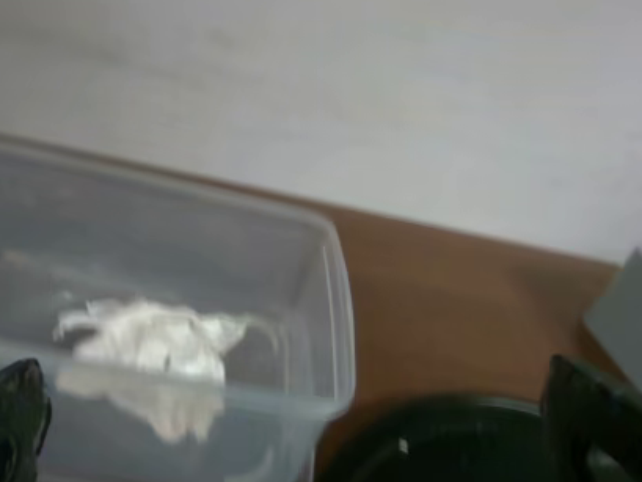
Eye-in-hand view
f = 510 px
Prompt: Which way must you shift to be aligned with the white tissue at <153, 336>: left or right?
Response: Left, I think.

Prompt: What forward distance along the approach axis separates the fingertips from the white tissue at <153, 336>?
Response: About 18 cm.

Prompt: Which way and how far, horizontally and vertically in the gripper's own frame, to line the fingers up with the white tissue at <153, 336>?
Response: Go 9 cm to the left and 15 cm down.

